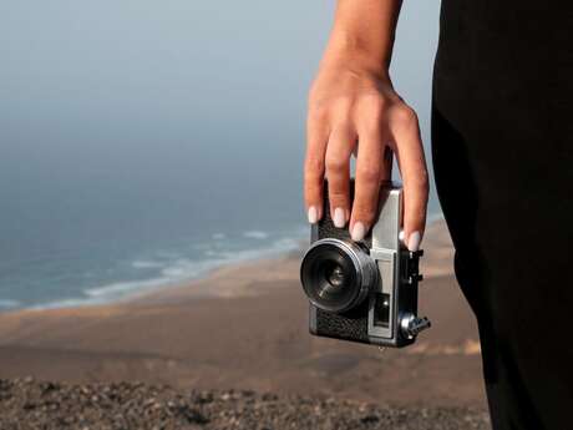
Estimate how far from the lens the camera is. In mm, please.
1022 millimeters.

Estimate how far from the lens the camera lens @ (336, 274) is. In mm, please.
1029 millimeters.

Estimate how far from the lens the point at (407, 296) is. In mm, please.
1034 millimeters.

Estimate how far from the lens the point at (572, 252) is. In mm, please.
845 millimeters.

Estimate how far from the lens the point at (459, 198) is. In mm, please.
894 millimeters.

Estimate how far from the lens the point at (328, 244) is. In mm, please.
1032 millimeters.

Length of the straight line joining the camera lens @ (336, 274) and the camera @ (364, 279) (mm)?
20 millimeters.

I'd like to know the distance between the point at (459, 198) and the point at (572, 252). In mm, please.
84 millimeters.

